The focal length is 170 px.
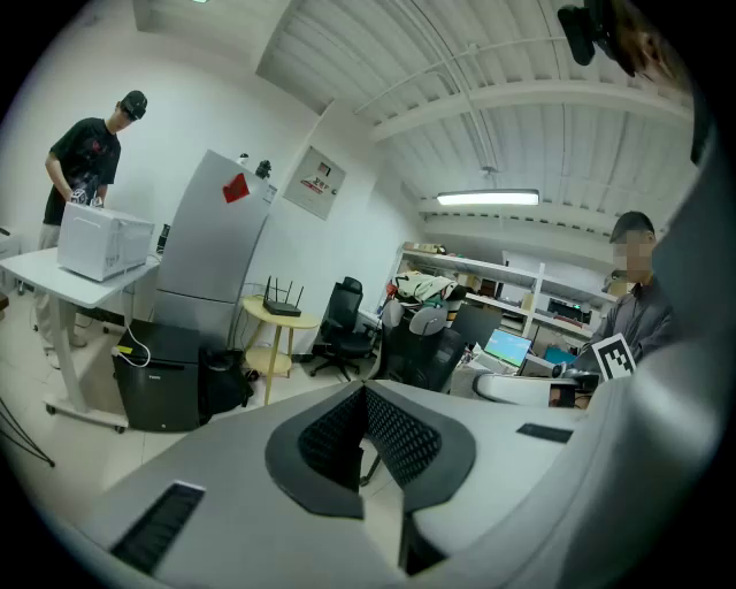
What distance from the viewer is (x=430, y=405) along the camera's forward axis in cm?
6.9

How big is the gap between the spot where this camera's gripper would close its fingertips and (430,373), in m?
0.847

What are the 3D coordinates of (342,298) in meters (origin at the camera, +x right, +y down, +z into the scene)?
(-0.305, 0.092, 2.211)

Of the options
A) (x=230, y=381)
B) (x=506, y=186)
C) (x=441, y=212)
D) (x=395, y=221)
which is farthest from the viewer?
(x=441, y=212)

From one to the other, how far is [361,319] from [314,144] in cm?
218.5

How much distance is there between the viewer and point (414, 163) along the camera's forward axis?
2.167 metres

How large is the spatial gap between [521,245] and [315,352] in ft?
11.735

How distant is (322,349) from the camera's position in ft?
7.214

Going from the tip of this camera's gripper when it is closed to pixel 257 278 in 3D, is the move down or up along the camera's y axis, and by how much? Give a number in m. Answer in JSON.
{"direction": "up", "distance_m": 0.164}

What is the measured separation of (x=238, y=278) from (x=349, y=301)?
143.5 centimetres

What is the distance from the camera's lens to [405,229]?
299.8 centimetres

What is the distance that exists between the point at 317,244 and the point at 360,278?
94.3cm

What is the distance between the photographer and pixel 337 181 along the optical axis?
164.8cm

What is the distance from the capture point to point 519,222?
7.408 ft

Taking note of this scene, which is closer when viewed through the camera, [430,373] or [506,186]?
[430,373]

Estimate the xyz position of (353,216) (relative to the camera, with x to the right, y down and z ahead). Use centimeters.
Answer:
(-14.1, -86.5, 191.5)

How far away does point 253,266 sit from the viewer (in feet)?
4.419

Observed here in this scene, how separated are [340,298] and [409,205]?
213.2 cm

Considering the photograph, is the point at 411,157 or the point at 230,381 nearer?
the point at 230,381

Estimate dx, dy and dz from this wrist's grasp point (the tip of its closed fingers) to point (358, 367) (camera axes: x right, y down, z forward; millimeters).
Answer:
(-112, 986, 2137)

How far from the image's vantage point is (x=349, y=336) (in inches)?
81.58

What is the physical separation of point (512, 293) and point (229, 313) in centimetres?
356.8

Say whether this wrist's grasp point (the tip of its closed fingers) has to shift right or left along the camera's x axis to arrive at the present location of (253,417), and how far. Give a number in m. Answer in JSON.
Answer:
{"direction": "left", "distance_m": 0.056}

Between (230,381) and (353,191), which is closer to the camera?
(230,381)

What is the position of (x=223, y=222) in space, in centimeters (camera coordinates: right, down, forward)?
(-86.1, -41.8, 83.8)

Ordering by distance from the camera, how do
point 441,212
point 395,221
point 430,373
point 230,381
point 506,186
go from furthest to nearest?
point 441,212, point 395,221, point 506,186, point 230,381, point 430,373

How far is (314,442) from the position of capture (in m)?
0.057
